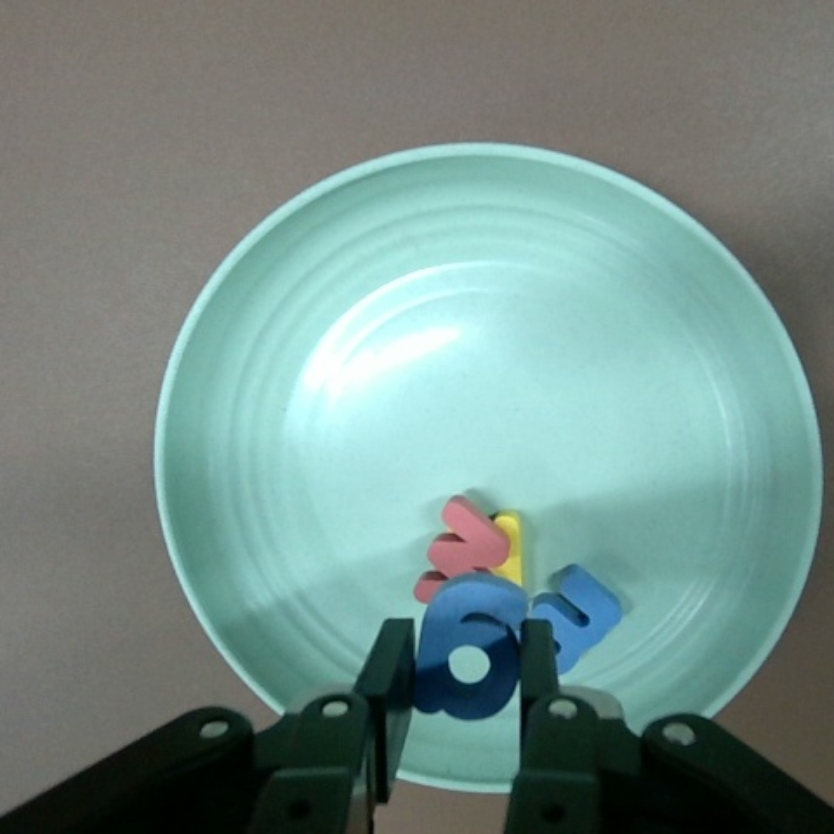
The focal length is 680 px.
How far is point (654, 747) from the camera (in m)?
0.11
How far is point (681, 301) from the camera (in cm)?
19.8
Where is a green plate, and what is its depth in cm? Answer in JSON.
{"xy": [259, 313], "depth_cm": 21.0}
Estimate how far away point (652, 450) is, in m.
0.22
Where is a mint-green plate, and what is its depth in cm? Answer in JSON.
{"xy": [487, 459], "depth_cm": 22.2}
